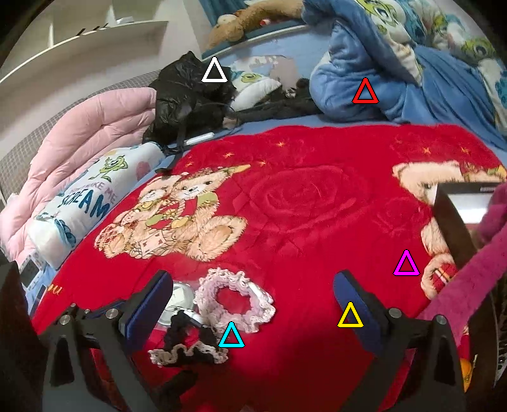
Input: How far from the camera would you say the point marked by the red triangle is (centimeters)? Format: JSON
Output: {"answer_cm": 42.6}
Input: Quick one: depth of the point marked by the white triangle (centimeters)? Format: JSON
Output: {"answer_cm": 91.0}
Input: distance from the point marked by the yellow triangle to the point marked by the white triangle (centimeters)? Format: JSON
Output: {"answer_cm": 126.5}
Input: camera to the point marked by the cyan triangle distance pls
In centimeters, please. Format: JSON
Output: {"answer_cm": 13.3}
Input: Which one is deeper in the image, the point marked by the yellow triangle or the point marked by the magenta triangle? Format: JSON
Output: {"answer": "point marked by the magenta triangle"}
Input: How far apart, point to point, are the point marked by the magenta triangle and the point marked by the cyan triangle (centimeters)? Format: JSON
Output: {"answer_cm": 16.2}
